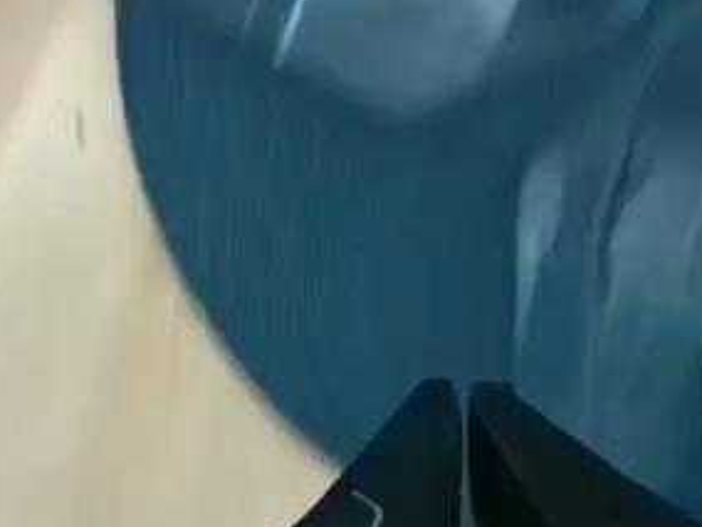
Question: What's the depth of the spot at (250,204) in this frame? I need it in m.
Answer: Somewhere near 0.249 m.

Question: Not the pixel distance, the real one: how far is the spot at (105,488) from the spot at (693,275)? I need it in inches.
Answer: Just about 7.8 in.

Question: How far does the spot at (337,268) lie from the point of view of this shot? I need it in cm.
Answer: 25.0 cm.

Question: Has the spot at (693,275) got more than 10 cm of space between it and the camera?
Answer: yep

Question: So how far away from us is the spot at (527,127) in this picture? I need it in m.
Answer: I'd estimate 0.258 m.

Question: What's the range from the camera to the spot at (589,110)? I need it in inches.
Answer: I'd estimate 10.2 in.

